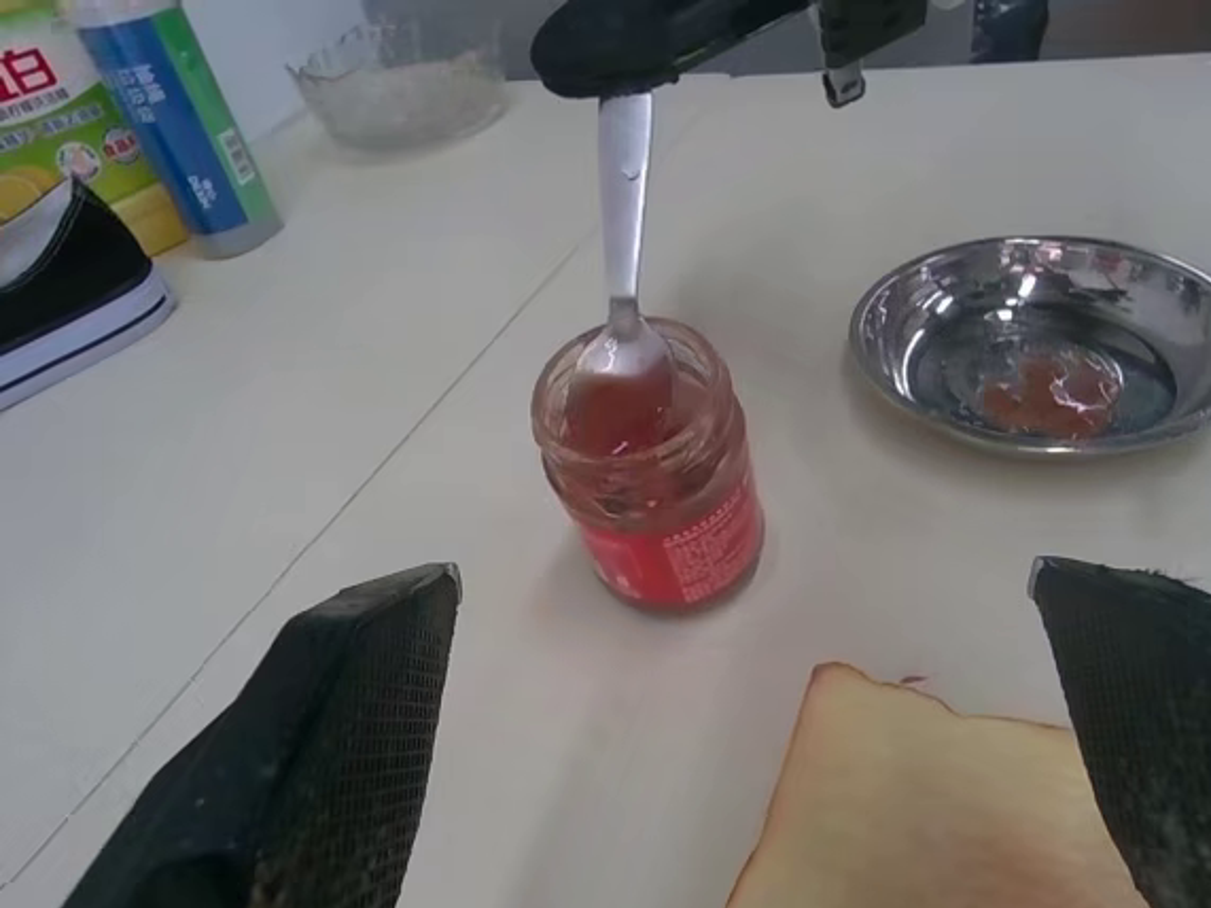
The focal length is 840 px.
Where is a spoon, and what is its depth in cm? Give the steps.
Pixel: (626, 213)
Endpoints: (620, 96), (620, 452)
Apparent size = 452 - 96 = 356 px
Real size ≈ 9.2 cm
Depth = focal length · real size / apparent size = 840 · 9.2 / 356 = 21.7 cm
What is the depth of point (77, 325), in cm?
44.6
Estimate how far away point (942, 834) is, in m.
0.190
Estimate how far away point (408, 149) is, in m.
0.627
